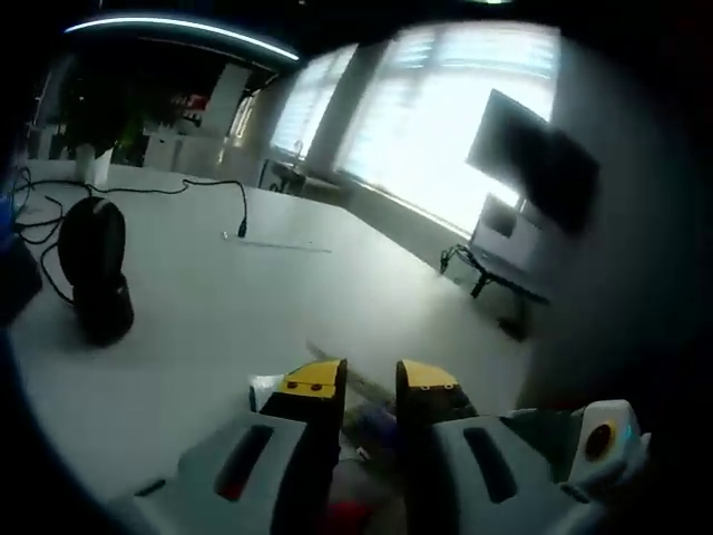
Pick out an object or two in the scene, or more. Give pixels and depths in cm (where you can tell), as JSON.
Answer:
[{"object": "dark monitor", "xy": [533, 162], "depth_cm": 67.8}, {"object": "black scanner", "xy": [95, 273]}, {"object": "white desk", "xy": [223, 323], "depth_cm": 26.5}, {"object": "clear pack", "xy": [362, 429]}]

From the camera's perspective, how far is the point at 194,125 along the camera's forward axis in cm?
317.5

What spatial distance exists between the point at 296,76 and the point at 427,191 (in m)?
3.81

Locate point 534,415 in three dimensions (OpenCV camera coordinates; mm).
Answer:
(138, 125, 120)

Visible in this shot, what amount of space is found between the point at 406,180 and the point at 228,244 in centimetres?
144.0

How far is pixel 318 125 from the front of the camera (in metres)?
2.49

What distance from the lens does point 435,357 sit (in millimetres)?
374

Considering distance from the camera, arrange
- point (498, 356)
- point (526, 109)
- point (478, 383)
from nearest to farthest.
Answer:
point (478, 383) → point (498, 356) → point (526, 109)

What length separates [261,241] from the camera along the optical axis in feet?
1.83

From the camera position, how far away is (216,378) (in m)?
0.19

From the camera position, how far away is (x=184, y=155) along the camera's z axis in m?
0.79

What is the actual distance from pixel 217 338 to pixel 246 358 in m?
0.05

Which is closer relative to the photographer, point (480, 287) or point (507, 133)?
point (507, 133)

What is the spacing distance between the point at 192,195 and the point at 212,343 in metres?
0.71

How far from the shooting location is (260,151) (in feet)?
12.84

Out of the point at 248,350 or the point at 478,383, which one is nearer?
the point at 248,350

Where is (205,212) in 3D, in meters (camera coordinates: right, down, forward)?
(-0.476, -0.143, 0.588)

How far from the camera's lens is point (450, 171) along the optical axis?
139.3 cm
